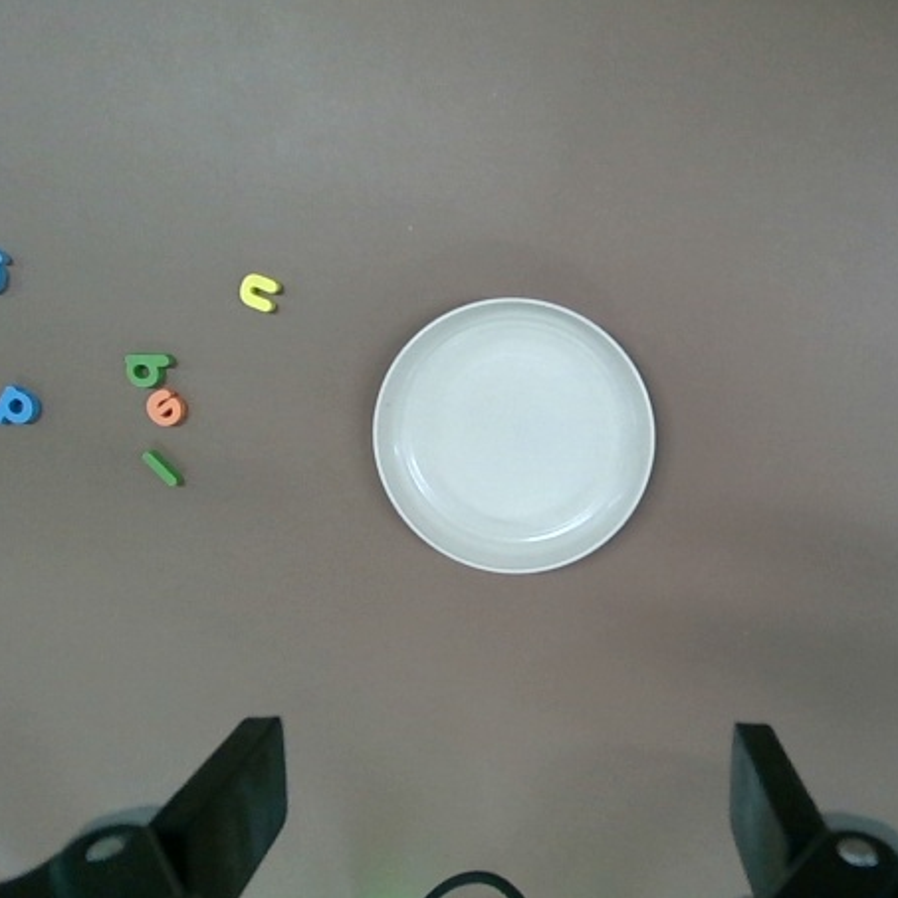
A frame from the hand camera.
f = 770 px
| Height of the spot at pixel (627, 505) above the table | 0.8 inches |
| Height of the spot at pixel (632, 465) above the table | 0.6 inches |
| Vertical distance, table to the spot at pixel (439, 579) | 0.0 inches |
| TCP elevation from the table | 16.1 inches |
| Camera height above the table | 21.8 inches |
